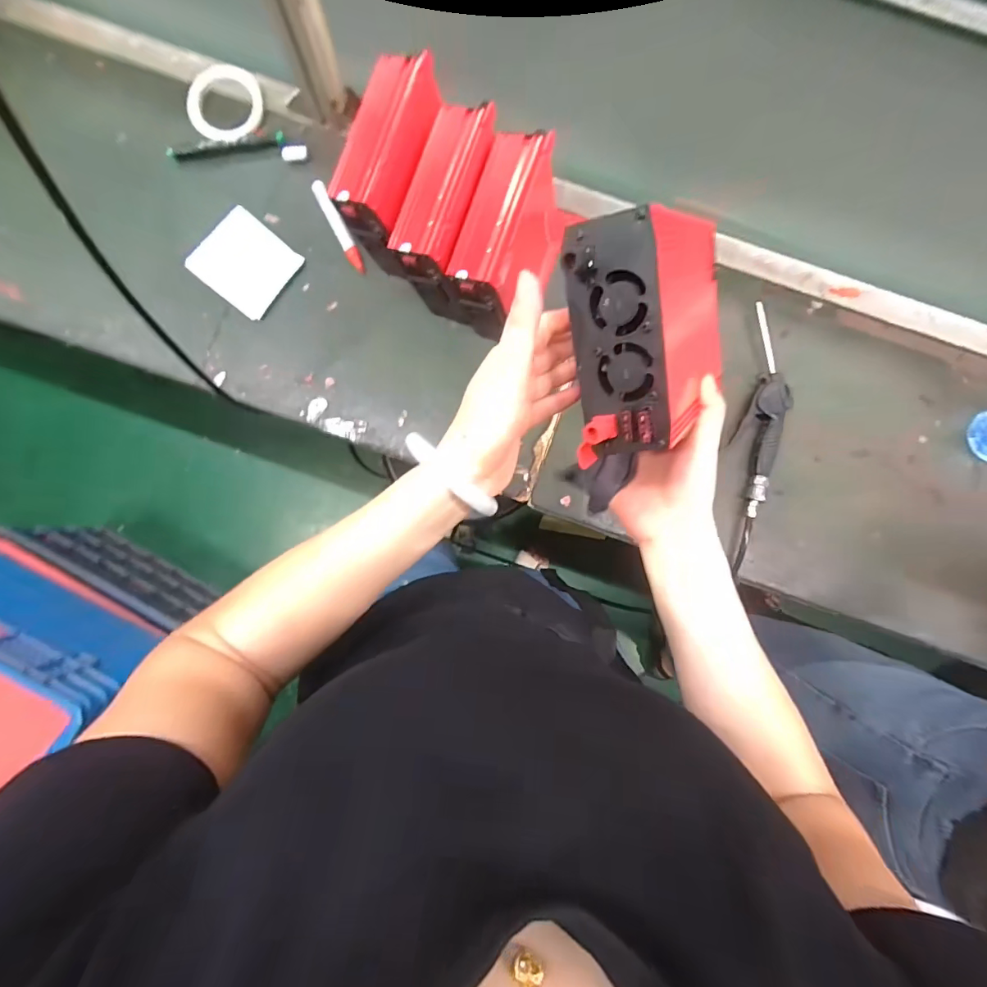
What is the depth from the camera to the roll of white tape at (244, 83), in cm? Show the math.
Opposite edges: (225, 63), (225, 144)
True size parallel to the image plane ≈ 10.9 cm
Apparent size = 144 - 63 = 81 px
Focal length ≈ 470 px
Depth = focal length · true size / apparent size = 470 · 10.9 / 81 = 63.2 cm
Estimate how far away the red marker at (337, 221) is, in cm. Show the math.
Opposite edges: (314, 181), (363, 273)
True size parallel to the image plane ≈ 14.1 cm
Apparent size = √((363 - 314)² + (273 - 181)²) = 104 px
Depth = focal length · true size / apparent size = 470 · 14.1 / 104 = 63.7 cm
